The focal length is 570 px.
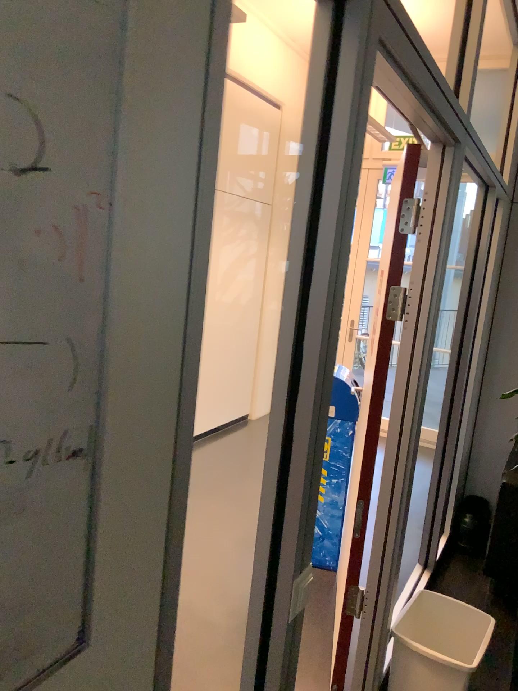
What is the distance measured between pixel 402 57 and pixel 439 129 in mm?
482

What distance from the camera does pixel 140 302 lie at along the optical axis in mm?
568

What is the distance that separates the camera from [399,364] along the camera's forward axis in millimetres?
2004

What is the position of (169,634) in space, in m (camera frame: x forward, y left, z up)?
(0.74, 0.11, -0.38)

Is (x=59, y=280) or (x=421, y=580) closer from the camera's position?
(x=59, y=280)

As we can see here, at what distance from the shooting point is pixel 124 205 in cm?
52

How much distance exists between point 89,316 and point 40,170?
0.12m

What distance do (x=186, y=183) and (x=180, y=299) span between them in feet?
0.41

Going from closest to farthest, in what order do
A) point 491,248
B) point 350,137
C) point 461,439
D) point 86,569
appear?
1. point 86,569
2. point 350,137
3. point 491,248
4. point 461,439

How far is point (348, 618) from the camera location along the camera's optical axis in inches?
85.5

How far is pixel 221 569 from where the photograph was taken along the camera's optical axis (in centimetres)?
318

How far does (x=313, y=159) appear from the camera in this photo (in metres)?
1.04

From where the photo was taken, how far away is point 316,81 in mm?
1027

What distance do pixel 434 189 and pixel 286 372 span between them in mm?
1116

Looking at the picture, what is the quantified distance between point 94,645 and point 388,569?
1707 mm

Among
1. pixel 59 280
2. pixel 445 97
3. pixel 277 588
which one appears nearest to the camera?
pixel 59 280

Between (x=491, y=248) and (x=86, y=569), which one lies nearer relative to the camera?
(x=86, y=569)

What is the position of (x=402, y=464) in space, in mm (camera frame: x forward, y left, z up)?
(2023, -507, -445)

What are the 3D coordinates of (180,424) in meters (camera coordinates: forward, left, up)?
(0.68, 0.09, -0.10)

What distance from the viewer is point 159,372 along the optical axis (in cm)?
62

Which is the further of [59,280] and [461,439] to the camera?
[461,439]

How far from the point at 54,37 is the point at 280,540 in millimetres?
954

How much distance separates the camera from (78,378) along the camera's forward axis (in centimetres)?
49
